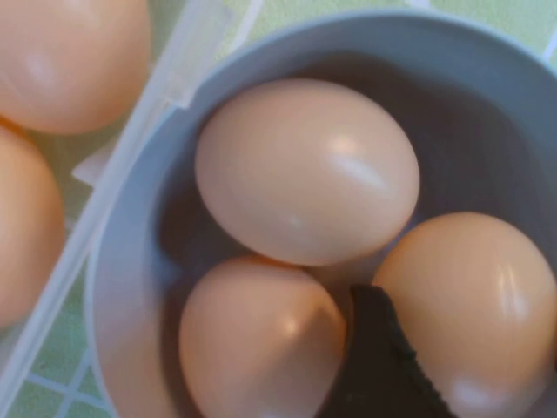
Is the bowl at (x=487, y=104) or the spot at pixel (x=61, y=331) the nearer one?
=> The bowl at (x=487, y=104), I think.
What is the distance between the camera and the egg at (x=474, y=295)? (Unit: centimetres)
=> The egg at (x=474, y=295) sits about 11.3 centimetres away.
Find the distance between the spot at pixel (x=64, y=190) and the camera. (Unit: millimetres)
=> The spot at pixel (x=64, y=190) sits about 153 millimetres away.
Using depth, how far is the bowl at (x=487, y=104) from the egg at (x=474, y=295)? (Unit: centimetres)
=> My estimate is 4.7 centimetres.
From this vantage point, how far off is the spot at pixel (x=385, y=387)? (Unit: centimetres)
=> The spot at pixel (x=385, y=387) sits about 7.2 centimetres away.
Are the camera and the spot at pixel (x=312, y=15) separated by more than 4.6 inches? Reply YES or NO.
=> YES.
